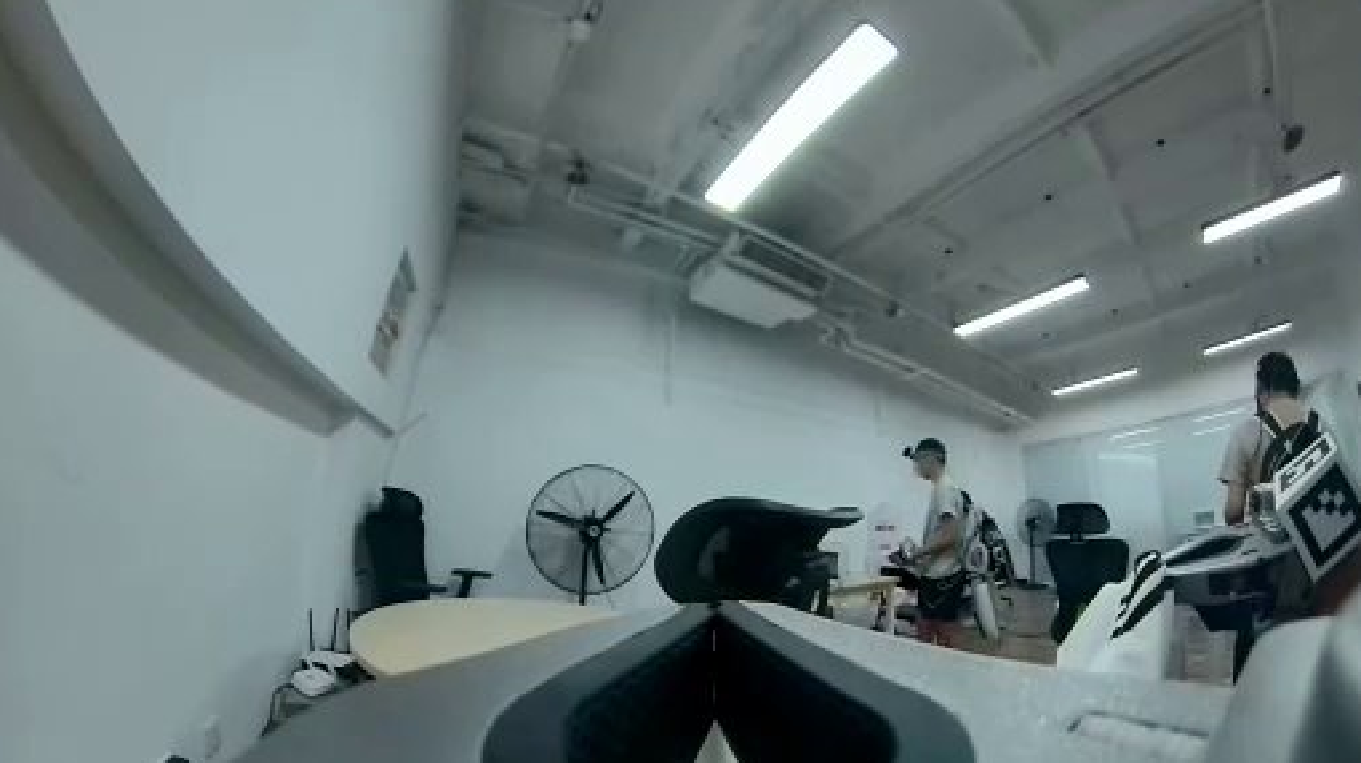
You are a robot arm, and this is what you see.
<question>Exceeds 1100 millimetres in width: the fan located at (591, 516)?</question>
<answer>No.</answer>
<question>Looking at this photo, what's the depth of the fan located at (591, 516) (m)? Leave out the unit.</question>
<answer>2.312</answer>
